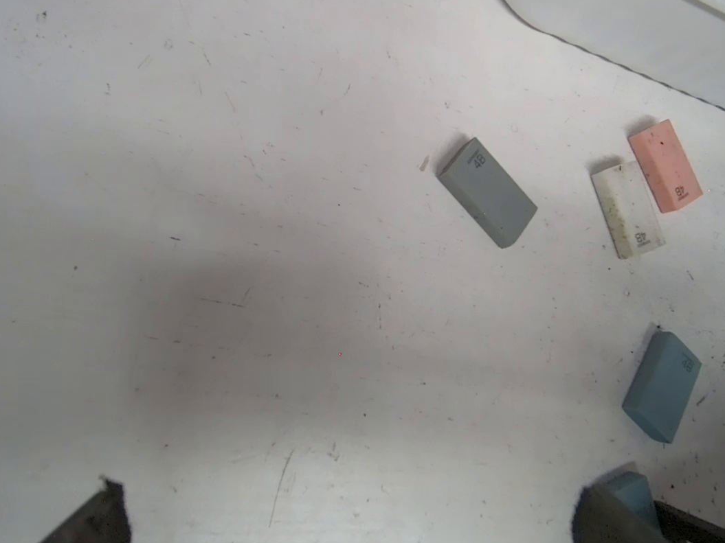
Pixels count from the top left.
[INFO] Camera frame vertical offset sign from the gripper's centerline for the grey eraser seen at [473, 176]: Up
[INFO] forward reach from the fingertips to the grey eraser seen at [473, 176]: 137 millimetres
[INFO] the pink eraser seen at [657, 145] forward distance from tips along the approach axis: 184 millimetres
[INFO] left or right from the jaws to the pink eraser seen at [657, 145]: Right
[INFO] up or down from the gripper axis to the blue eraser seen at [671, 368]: Down
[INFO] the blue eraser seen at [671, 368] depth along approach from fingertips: 114 millimetres
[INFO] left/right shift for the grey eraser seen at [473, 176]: Right by 58 millimetres
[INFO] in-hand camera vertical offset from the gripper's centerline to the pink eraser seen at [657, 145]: Up by 20 millimetres
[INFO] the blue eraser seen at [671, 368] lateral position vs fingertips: Right by 159 millimetres
